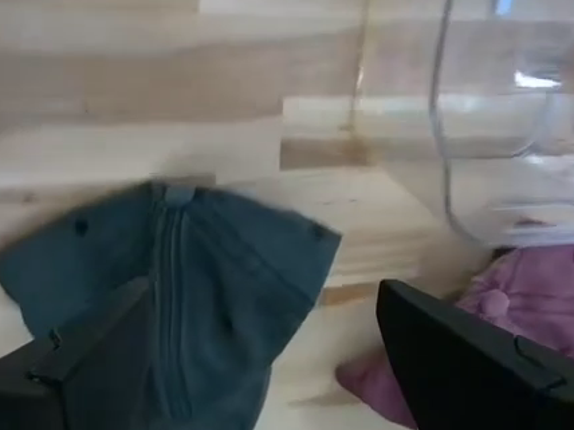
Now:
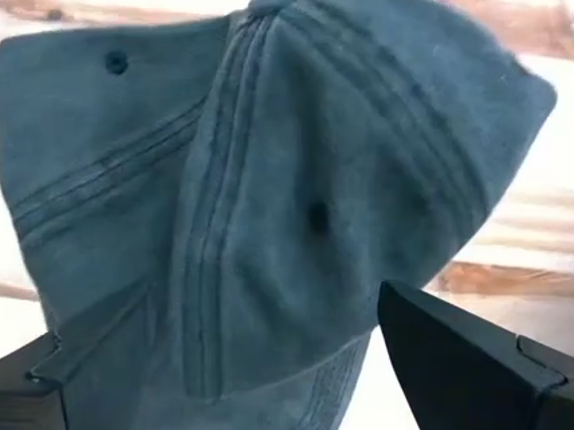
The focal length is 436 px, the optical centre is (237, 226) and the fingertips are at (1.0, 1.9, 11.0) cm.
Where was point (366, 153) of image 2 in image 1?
[249, 292]
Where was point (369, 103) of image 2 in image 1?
[246, 271]
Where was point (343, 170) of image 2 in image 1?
[237, 301]
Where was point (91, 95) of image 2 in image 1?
[70, 252]
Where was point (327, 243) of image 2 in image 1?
[235, 337]
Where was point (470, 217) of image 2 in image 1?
[306, 310]
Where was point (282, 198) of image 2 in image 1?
[207, 318]
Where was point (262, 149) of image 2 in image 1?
[191, 292]
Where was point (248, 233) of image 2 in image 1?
[194, 342]
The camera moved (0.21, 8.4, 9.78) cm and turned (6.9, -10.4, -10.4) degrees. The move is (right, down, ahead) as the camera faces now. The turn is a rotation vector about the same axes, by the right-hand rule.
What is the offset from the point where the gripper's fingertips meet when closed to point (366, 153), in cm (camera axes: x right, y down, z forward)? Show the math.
Match in image 1: (249, 292)
Lens distortion: small
Corrected for the turn = (249, 292) rotated by (-6.9, 10.4, 10.4) degrees = (313, 357)
Shift in y = 357 − 153 = 204 px
Pixels from centre = 357 − 226 = 131 px
Depth = (focal length × move down − pixels from centre × move ahead) ÷ shift = (436 × 8.4 − 131 × 9.78) ÷ 204 = (3662.4 − 1281.18) ÷ 204 = 2381.22 ÷ 204 = 11.7 cm
Right of the camera = (x − centre x) × depth ÷ focal length = (366 − 237) × 11.7 ÷ 436 = 3.5 cm
Down from the camera = (y − centre y) × depth ÷ focal length = (153 − 226) × 11.7 ÷ 436 = -2.0 cm
From the fingertips = (right, down, depth) − fingertips = (3.5, -2.0, 11.7) − (1.0, 1.9, 11.0) = (2.5, -3.9, 0.7) cm
Would closing now pinch that exact spot? no
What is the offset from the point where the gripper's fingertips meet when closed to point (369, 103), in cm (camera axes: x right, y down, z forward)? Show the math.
Match in image 1: (246, 271)
Lens distortion: small
Corrected for the turn = (246, 271) rotated by (-6.9, 10.4, 10.4) degrees = (313, 335)
Shift in y = 335 − 103 = 232 px
Pixels from centre = 335 − 226 = 109 px
Depth = (focal length × move down − pixels from centre × move ahead) ÷ shift = (436 × 8.4 − 109 × 9.78) ÷ 232 = (3662.4 − 1066.02) ÷ 232 = 2596.38 ÷ 232 = 11.2 cm
Right of the camera = (x − centre x) × depth ÷ focal length = (369 − 237) × 11.2 ÷ 436 = 3.4 cm
Down from the camera = (y − centre y) × depth ÷ focal length = (103 − 226) × 11.2 ÷ 436 = -3.2 cm
From the fingertips = (right, down, depth) − fingertips = (3.4, -3.2, 11.2) − (1.0, 1.9, 11.0) = (2.4, -5.1, 0.2) cm
Would closing now pinch that exact spot? no
